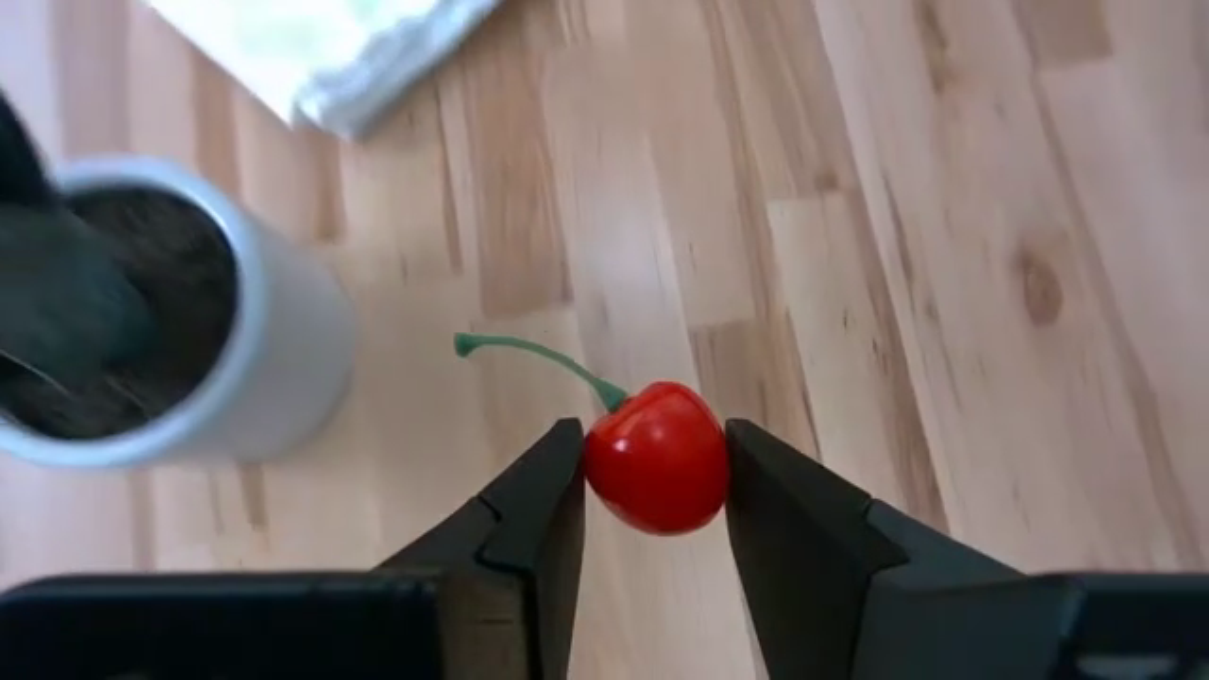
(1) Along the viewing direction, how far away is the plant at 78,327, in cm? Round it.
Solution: 14 cm from the camera.
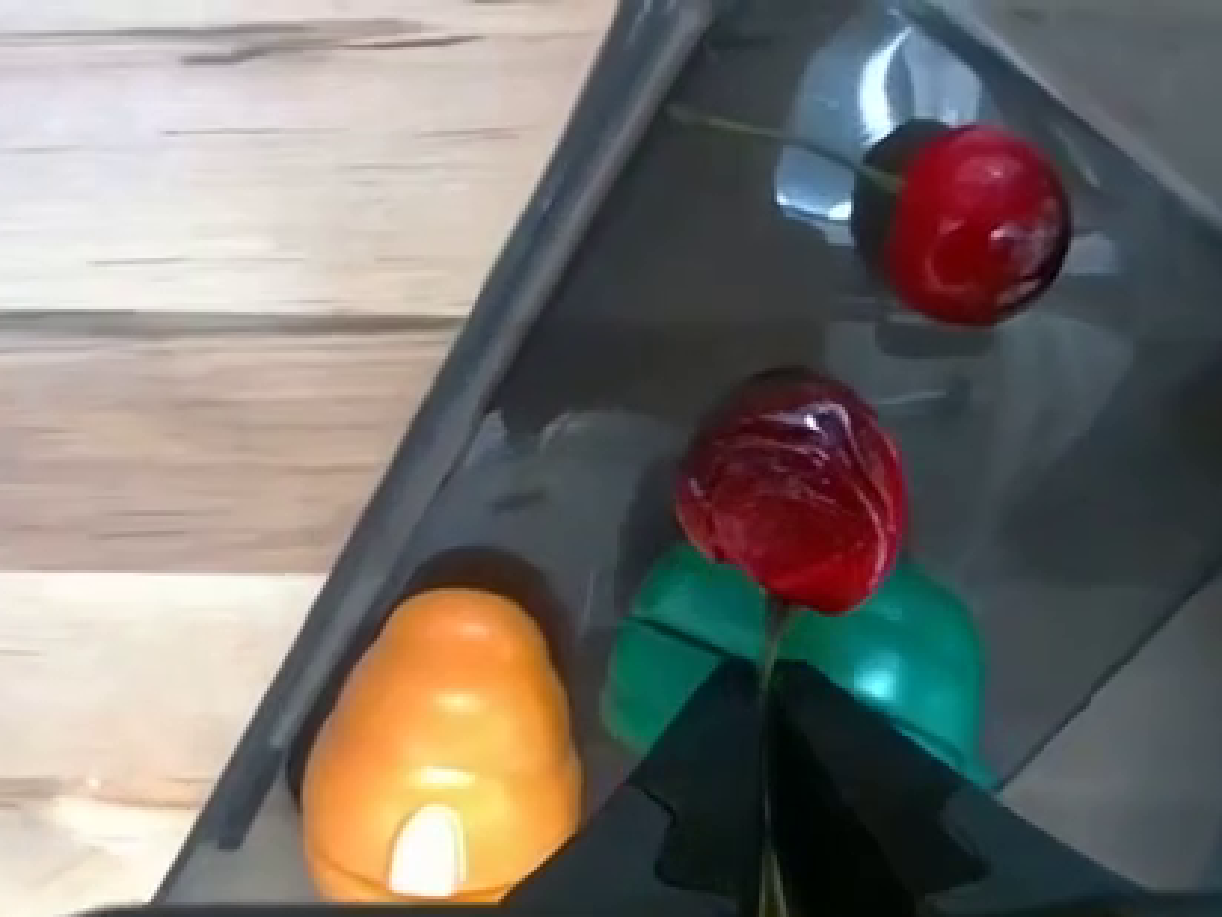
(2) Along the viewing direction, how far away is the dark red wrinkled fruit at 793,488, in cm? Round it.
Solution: 11 cm from the camera.
